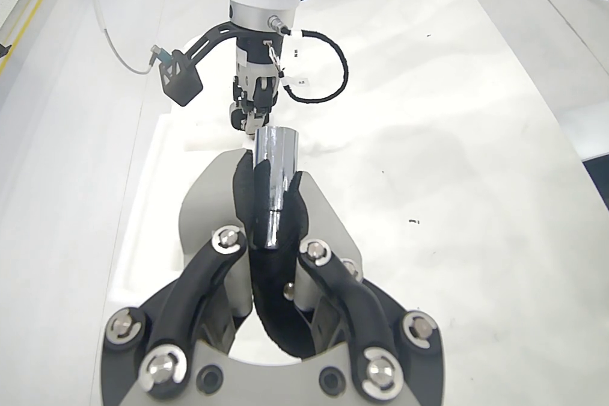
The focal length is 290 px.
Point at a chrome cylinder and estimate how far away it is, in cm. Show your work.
Position in the image: (275, 142)
Edges: (275, 127), (275, 248)
Apparent size = 248 - 127 = 121 px
Real size ≈ 5.0 cm
Depth = focal length · real size / apparent size = 290 · 5.0 / 121 = 12.0 cm
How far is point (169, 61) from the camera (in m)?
0.322
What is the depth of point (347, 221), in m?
0.380
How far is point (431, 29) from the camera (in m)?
0.477
